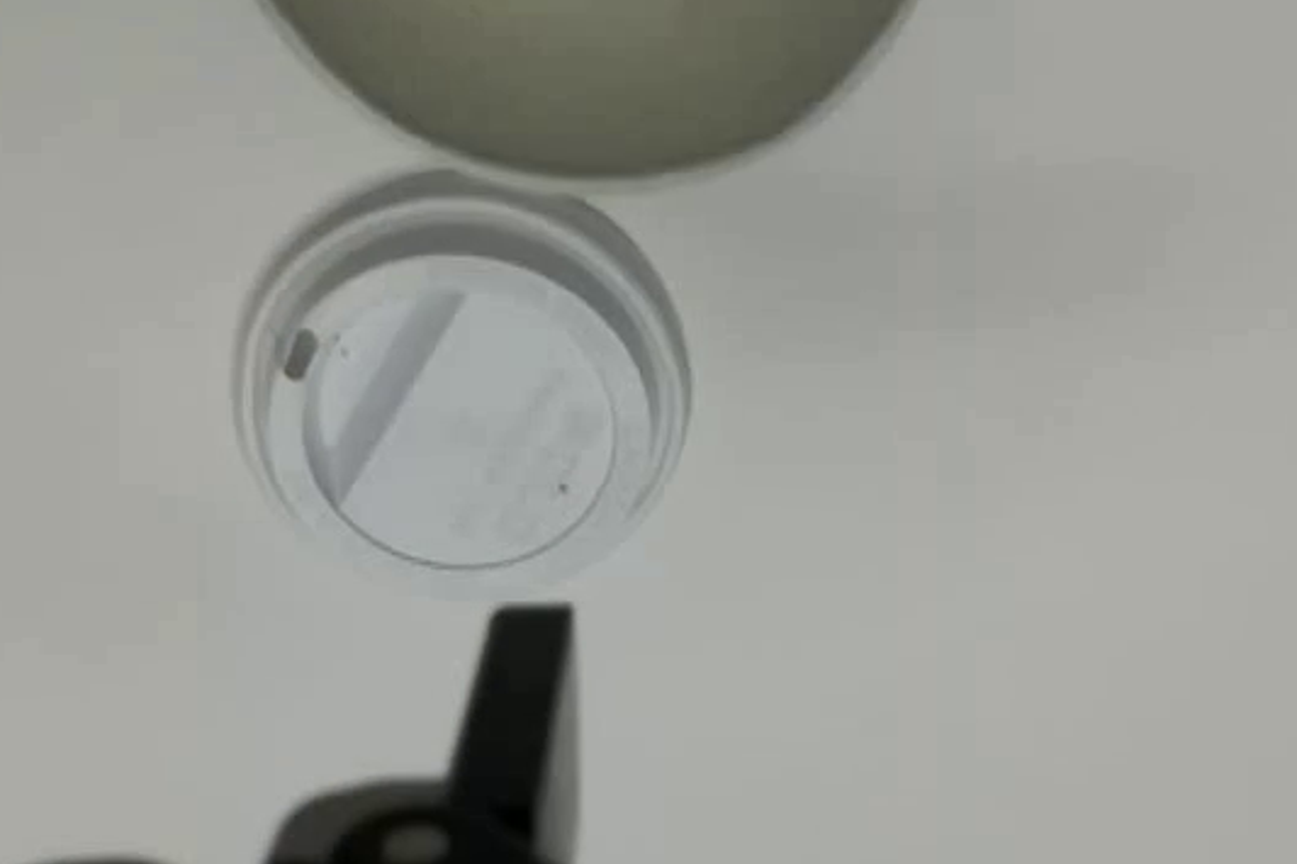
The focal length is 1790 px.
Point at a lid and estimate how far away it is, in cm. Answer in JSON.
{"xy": [461, 346], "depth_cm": 35.8}
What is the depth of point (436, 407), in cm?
36.4
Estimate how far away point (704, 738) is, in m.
0.41
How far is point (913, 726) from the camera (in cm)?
41.0
